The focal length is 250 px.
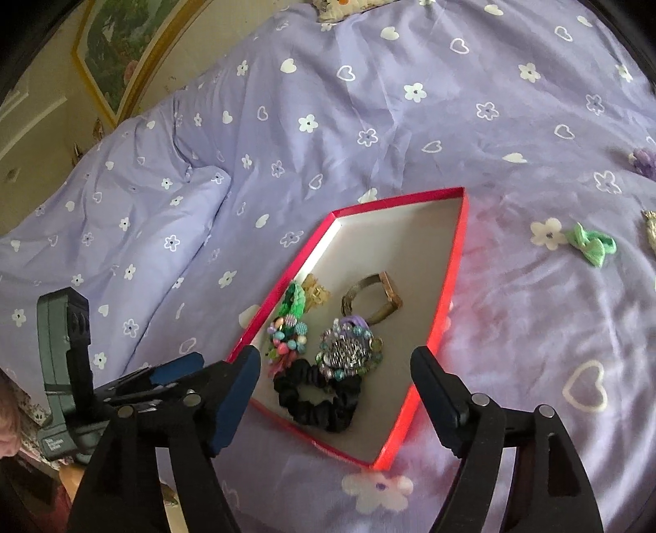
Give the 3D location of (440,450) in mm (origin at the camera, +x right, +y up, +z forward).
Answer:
(69, -112, 115)

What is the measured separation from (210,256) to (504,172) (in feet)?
2.022

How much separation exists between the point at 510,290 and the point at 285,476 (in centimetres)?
22.2

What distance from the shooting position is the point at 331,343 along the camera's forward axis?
20.7cm

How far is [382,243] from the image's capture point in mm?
307

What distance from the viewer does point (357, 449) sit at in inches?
5.53

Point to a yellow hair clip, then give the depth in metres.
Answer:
(316,294), 0.287 metres

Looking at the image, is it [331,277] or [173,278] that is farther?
[173,278]

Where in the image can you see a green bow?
(591, 246)

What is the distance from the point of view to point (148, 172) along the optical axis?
70.5 cm

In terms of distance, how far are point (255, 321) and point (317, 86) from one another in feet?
1.577

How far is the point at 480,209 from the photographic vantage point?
250mm

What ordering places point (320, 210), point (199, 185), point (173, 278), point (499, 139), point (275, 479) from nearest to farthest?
point (275, 479), point (499, 139), point (320, 210), point (173, 278), point (199, 185)

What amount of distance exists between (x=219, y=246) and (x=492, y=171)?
0.581 m

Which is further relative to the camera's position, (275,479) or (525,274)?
(525,274)

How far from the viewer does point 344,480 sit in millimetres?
110

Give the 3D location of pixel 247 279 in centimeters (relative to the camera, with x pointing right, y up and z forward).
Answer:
(-13.6, -2.1, 41.2)

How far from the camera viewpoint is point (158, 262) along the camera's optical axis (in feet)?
1.802

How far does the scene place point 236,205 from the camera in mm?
666
